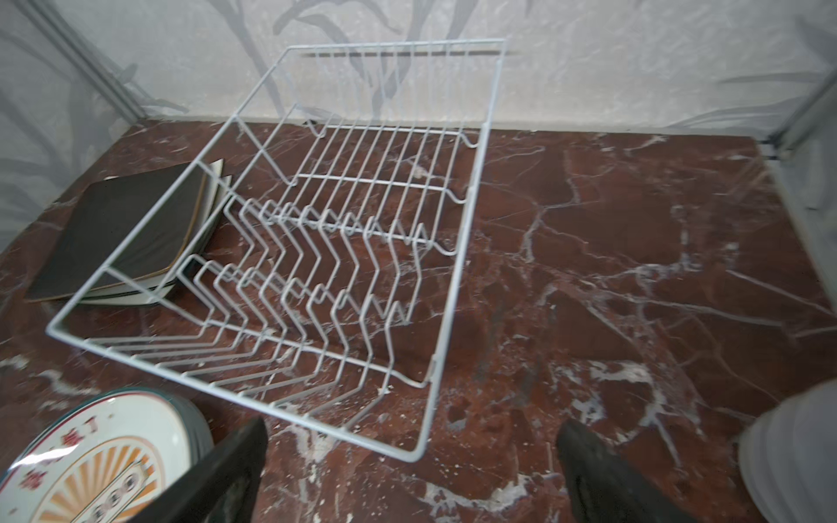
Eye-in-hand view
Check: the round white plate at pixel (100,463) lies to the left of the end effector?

Yes.

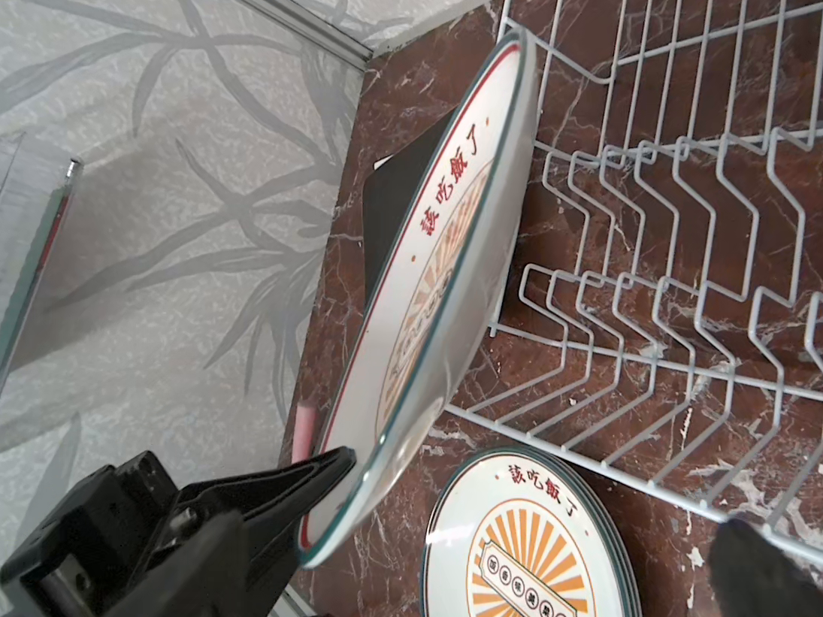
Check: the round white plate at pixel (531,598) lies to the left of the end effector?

No.

